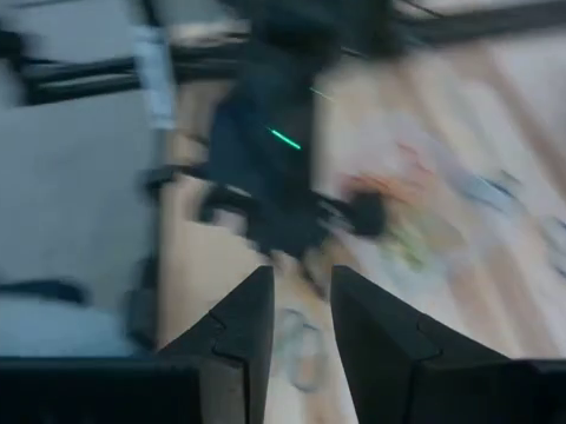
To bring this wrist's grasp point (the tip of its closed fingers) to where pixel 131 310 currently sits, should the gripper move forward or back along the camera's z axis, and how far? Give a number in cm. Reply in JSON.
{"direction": "forward", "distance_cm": 26.4}

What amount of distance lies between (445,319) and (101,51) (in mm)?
732

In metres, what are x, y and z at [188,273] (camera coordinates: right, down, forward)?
(-0.114, 0.074, 0.453)

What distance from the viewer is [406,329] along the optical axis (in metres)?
0.070

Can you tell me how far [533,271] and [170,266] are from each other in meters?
0.414

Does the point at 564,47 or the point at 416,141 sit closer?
the point at 416,141

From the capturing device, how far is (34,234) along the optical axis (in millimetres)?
1389

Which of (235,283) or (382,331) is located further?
(235,283)

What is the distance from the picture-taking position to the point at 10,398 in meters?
0.035

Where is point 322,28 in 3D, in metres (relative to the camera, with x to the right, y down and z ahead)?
(0.027, -0.128, 0.268)

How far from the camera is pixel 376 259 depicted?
0.449m

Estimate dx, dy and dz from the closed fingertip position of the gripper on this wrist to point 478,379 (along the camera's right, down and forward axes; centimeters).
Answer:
(1.7, 0.0, -6.4)

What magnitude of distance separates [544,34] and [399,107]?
1.018ft

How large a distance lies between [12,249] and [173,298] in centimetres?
127.6

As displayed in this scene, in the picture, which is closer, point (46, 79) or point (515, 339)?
point (515, 339)

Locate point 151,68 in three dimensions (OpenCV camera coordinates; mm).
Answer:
(-202, -219, 578)

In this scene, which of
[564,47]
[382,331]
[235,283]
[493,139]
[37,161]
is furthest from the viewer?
[37,161]

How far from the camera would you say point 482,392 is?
45 mm

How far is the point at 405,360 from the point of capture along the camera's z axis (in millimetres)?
63

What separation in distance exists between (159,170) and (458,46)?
0.536 metres

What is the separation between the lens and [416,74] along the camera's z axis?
626 mm

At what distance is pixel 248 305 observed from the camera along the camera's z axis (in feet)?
0.256

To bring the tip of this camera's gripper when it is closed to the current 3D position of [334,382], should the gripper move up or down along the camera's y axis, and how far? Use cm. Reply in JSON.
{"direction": "down", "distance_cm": 14.9}

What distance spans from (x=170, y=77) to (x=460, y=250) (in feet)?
1.713

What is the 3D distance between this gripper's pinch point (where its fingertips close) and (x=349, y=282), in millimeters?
18

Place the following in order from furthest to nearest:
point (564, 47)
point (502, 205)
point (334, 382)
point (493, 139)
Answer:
point (564, 47) > point (493, 139) > point (502, 205) > point (334, 382)

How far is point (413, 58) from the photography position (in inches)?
25.65
